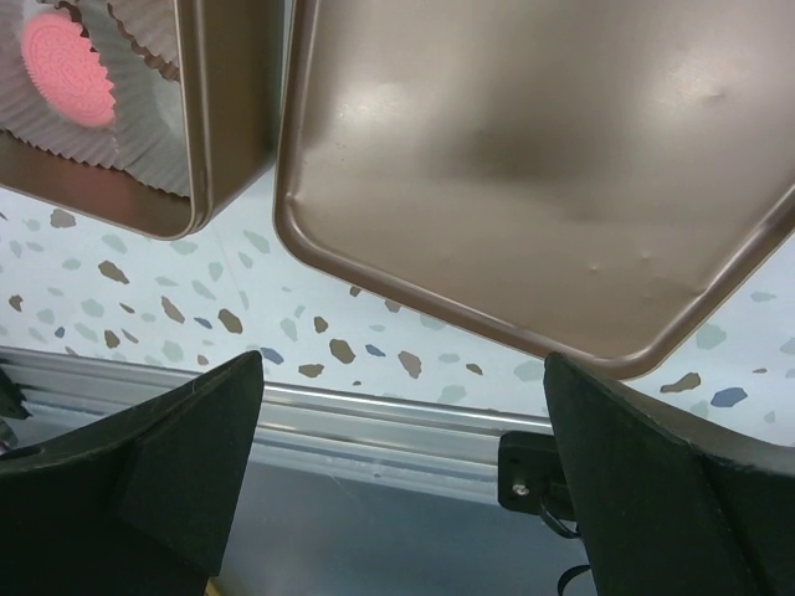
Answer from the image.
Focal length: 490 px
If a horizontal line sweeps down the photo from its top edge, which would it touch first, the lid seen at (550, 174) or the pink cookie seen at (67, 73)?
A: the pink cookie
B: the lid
A
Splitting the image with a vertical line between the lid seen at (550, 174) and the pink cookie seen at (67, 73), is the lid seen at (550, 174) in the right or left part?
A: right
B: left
A
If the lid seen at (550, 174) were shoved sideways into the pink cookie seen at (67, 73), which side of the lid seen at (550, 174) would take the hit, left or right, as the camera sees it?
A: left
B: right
A
